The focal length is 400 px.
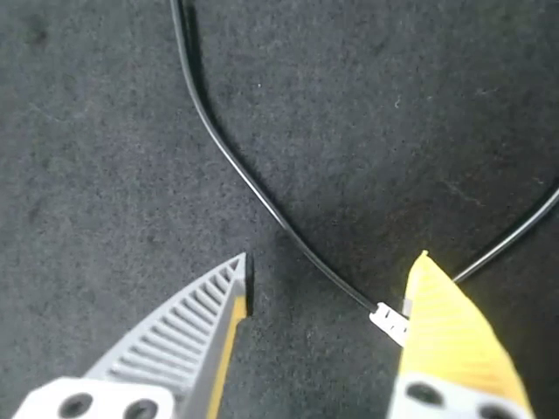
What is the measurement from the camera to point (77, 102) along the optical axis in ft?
0.464

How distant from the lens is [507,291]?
13.5 cm

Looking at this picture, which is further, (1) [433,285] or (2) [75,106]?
(2) [75,106]

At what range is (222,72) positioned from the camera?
13.6cm

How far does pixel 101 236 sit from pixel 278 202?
66 millimetres

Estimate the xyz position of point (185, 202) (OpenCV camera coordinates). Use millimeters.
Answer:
(-30, -1, 142)

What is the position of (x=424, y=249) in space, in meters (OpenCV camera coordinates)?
(0.053, 0.015, 0.136)

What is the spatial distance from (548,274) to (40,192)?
0.590 ft

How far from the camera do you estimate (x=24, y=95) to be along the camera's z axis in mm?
143

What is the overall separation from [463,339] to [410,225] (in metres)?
0.047

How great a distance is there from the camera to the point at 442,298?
0.361 ft

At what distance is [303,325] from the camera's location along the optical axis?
142 millimetres

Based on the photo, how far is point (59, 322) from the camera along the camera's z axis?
150mm

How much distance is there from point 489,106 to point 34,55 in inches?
6.17

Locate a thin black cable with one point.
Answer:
(252, 188)

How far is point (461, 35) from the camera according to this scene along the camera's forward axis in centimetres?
12.8

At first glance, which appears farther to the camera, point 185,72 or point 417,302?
point 185,72
